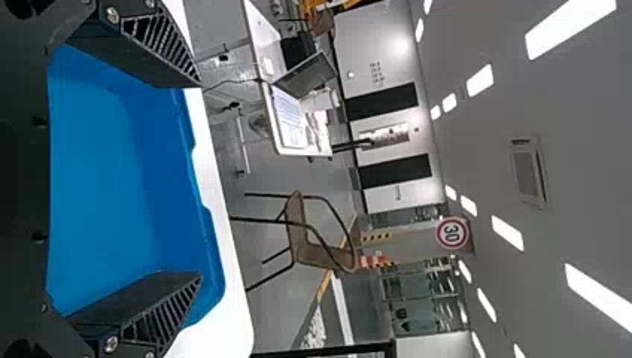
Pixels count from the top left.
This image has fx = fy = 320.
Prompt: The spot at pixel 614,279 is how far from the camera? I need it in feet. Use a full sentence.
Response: The spot at pixel 614,279 has a depth from the camera of 9.1 feet.

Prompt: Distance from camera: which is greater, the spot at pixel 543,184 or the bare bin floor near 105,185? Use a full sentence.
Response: Of the pair the spot at pixel 543,184 and the bare bin floor near 105,185, the one farther out is the spot at pixel 543,184.

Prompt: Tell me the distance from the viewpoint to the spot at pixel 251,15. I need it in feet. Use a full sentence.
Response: The spot at pixel 251,15 appears at a camera distance of 4.0 feet.

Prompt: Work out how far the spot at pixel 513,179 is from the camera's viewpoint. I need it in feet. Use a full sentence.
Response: The scene depth at the spot at pixel 513,179 is 14.9 feet.

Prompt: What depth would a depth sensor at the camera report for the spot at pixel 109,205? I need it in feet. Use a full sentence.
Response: The depth of the spot at pixel 109,205 is 1.3 feet.

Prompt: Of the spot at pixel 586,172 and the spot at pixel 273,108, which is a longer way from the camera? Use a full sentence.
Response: Of the spot at pixel 586,172 and the spot at pixel 273,108, the one farther from the camera is the spot at pixel 586,172.

